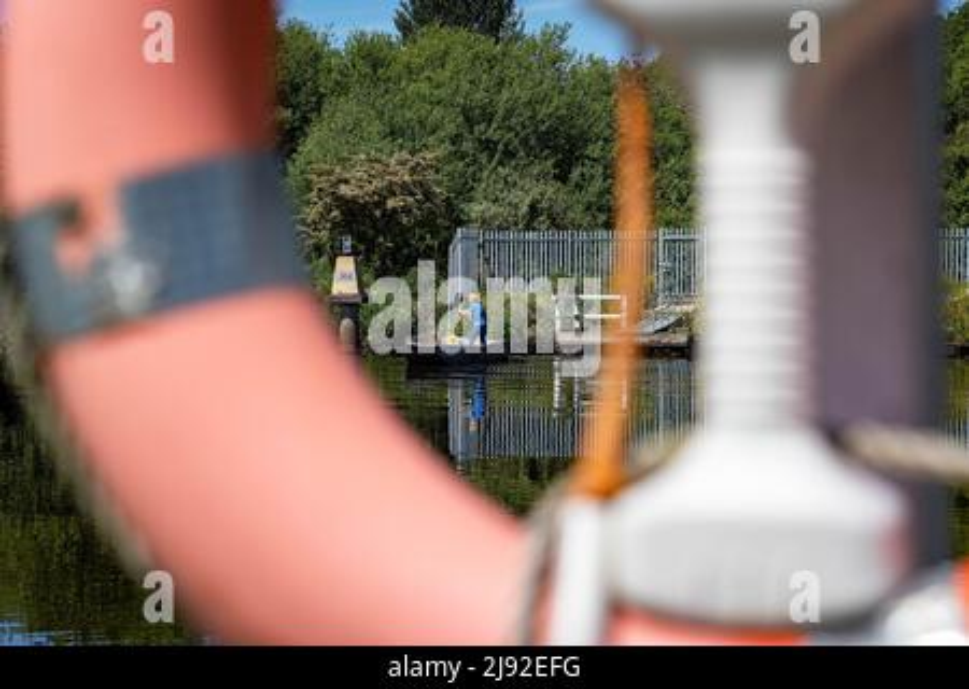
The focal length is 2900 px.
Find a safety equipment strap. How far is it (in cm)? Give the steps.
Position in the image: (162, 248)
Edge pixels: (24, 291), (287, 209)
Size in pixels = √((287 - 24)² + (291 - 209)²) = 275 px
Physical size ≈ 11.0 cm
Depth = focal length × physical size / size in pixels = 2900 × 11.0 / 275 = 116.0 cm
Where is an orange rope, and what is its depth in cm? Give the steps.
Position in the image: (623, 283)
Edge pixels: (601, 498), (640, 72)
Size in pixels = √((640 - 601)² + (498 - 72)²) = 428 px
Physical size ≈ 17.0 cm
Depth = focal length × physical size / size in pixels = 2900 × 17.0 / 428 = 115.2 cm
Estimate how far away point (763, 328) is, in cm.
112.8
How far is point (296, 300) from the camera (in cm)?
116.9
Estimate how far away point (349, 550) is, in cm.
115.7
